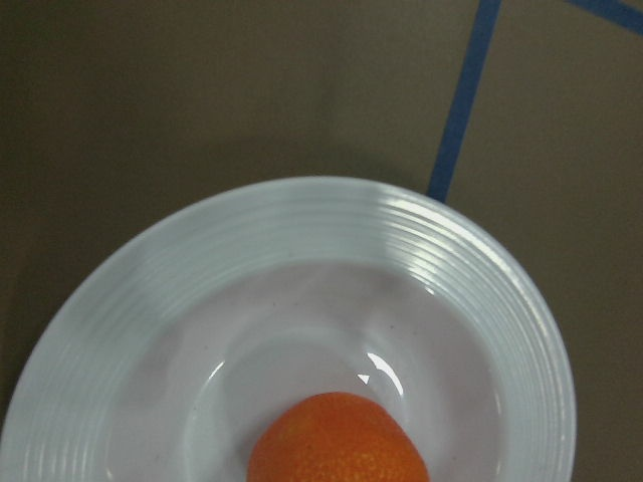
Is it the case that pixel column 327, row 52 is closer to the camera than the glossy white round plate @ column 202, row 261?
Nope
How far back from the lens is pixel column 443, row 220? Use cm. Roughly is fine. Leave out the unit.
17
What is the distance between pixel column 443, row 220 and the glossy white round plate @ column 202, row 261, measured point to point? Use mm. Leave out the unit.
86
